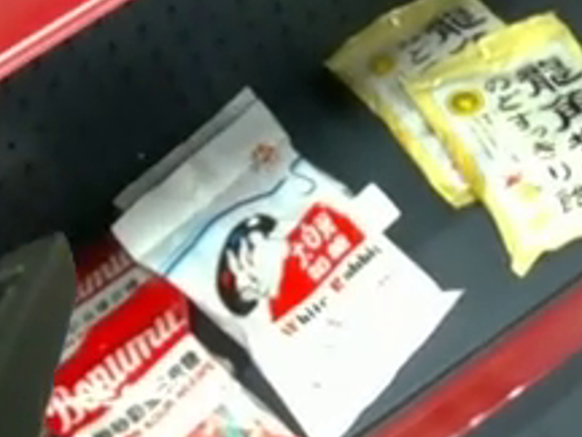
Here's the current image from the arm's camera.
<question>I want to know how far the spot at pixel [144, 190] is from the camera. [centimeters]</question>
<answer>It's roughly 70.1 centimetres from the lens.</answer>
<question>From the camera, how far is the spot at pixel [297, 281], in centimeters?</question>
<answer>Around 59.2 centimetres.</answer>
<question>How far is the spot at pixel [464, 211] from where the picture was taken, in centimeters?</question>
<answer>Estimated at 63.4 centimetres.</answer>
<question>I'd like the distance from the camera to the spot at pixel [211, 238]. [centimeters]</question>
<answer>About 61.6 centimetres from the camera.</answer>
<question>What depth would a depth sensor at the camera report for the spot at pixel [413, 257], in centimeters?</question>
<answer>Looks like 62.4 centimetres.</answer>
